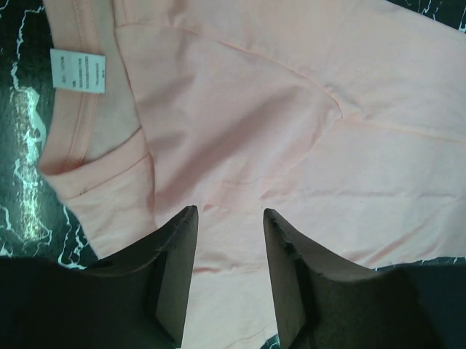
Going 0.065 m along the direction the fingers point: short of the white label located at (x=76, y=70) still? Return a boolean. true
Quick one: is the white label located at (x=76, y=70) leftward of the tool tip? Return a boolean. true
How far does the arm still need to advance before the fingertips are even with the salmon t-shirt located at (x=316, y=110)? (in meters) 0.158 m
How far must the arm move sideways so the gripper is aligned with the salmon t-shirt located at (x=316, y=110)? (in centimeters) right 8.5 cm
